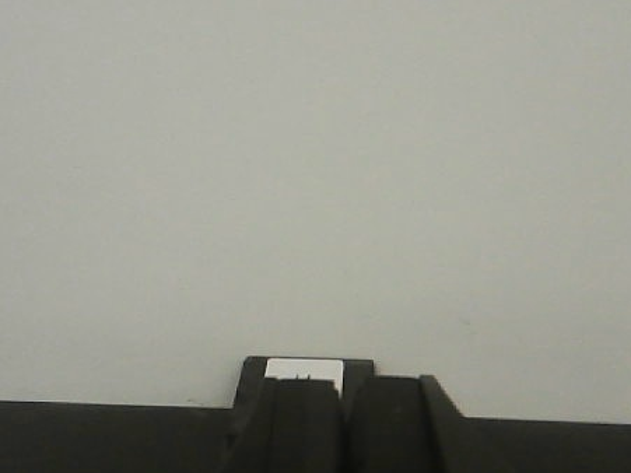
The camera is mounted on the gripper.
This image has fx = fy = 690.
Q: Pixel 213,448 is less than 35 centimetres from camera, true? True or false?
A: false
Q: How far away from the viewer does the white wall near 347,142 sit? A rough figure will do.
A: about 74 centimetres
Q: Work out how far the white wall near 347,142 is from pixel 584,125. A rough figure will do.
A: about 24 centimetres
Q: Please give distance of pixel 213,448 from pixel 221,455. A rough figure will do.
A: about 2 centimetres
